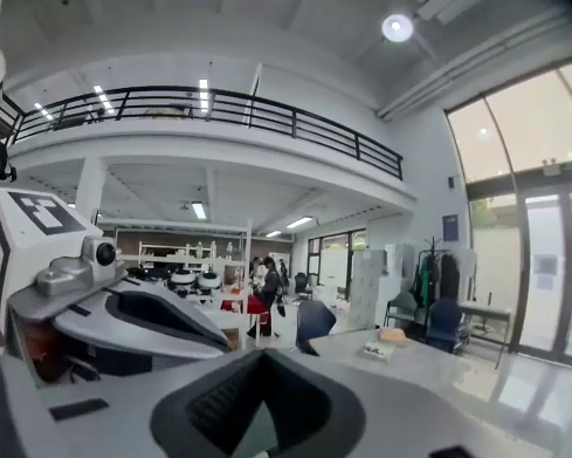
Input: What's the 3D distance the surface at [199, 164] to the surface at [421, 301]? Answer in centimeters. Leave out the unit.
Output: 422.8
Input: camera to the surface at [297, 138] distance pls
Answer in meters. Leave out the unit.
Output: 2.820
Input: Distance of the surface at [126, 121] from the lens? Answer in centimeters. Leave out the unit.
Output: 162.0
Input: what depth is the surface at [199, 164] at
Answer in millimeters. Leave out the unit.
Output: 2145
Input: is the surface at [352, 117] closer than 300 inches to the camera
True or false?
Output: true
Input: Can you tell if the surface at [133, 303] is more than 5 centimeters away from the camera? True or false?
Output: true
